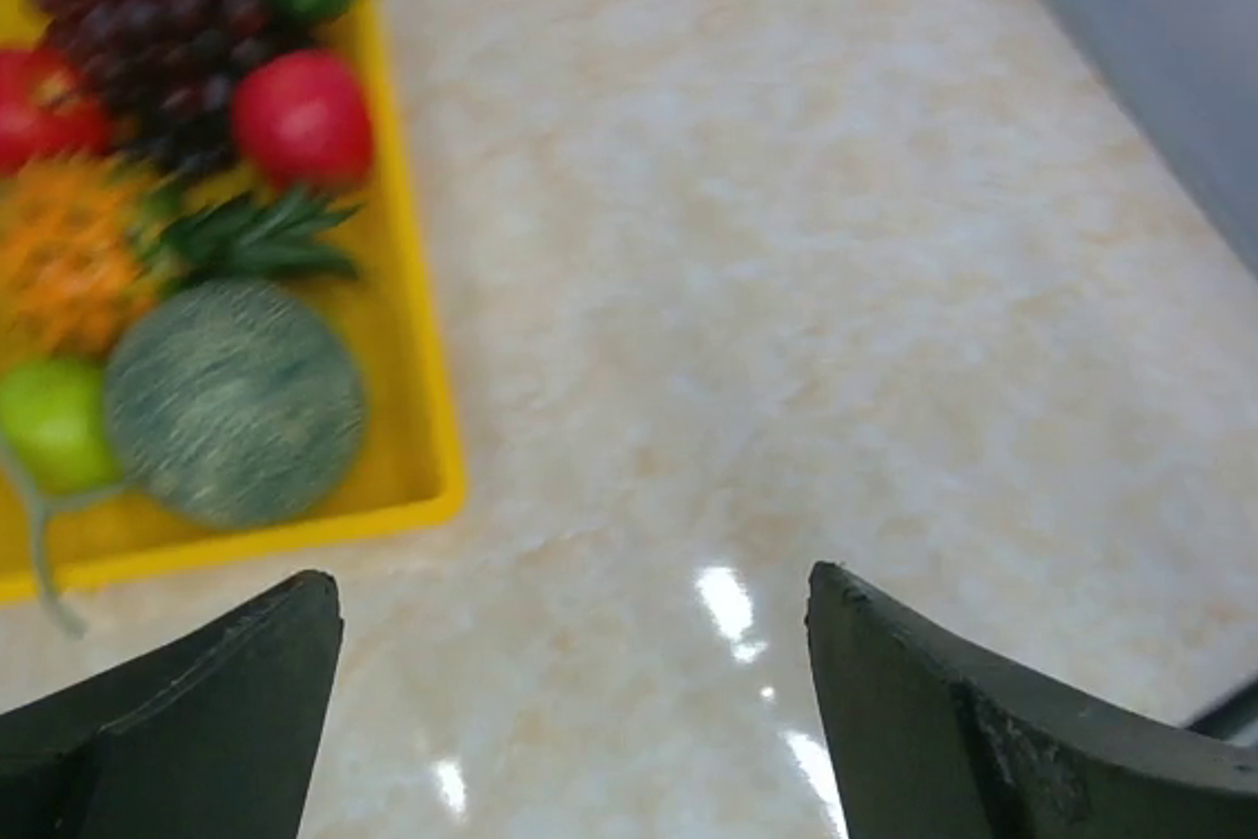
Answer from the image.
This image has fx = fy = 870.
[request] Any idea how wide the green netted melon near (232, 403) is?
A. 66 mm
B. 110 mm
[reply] B.
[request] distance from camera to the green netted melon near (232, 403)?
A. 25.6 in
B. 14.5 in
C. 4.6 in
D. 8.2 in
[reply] B.
